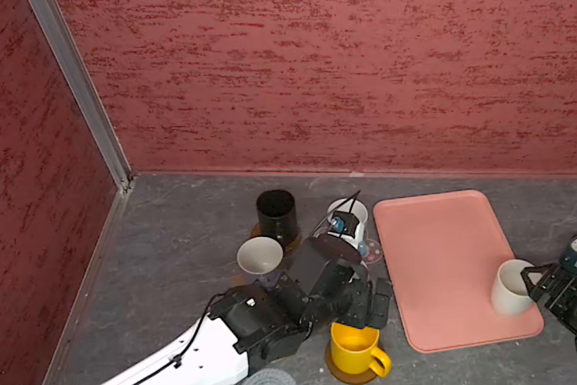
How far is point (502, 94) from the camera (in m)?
1.081
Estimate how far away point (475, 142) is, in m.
1.185
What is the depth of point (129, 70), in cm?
105.1
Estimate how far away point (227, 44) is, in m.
0.989
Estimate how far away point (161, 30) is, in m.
0.981
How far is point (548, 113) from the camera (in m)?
1.128
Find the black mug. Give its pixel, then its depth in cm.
(276, 209), 104.0 cm
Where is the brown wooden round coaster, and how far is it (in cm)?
(353, 379), 91.1 cm
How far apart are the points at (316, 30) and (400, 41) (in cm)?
16.2
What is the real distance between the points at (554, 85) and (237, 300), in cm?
84.7
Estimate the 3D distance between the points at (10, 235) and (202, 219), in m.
0.373
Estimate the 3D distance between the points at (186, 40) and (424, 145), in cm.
56.3
